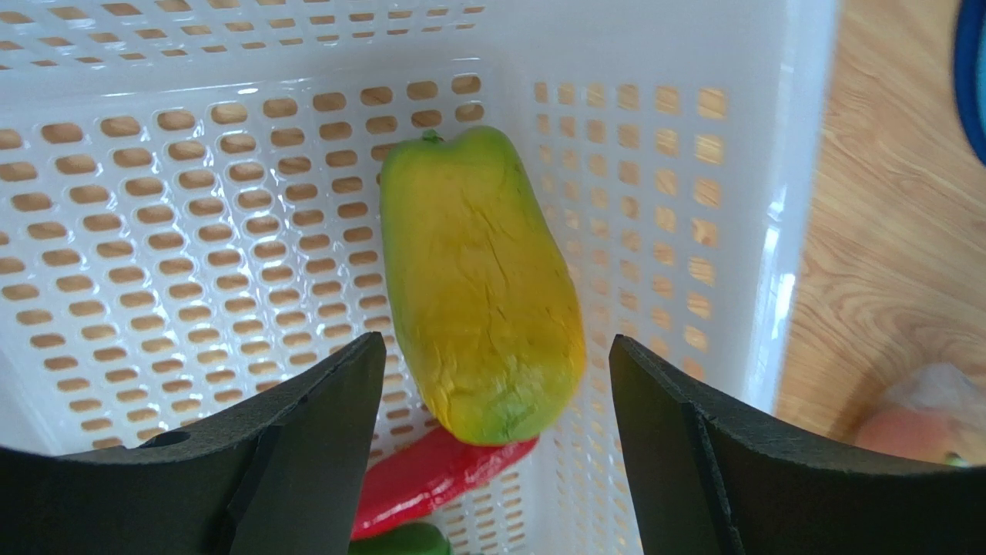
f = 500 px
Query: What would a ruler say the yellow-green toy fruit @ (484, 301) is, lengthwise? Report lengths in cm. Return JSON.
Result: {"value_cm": 10}
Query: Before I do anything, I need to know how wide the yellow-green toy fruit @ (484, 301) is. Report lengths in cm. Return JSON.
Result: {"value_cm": 6}
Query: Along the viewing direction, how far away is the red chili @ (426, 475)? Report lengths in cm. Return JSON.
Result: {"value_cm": 21}
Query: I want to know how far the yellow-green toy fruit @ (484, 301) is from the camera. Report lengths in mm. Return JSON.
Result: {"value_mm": 149}
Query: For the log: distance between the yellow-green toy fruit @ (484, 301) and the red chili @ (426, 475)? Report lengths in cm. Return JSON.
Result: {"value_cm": 10}
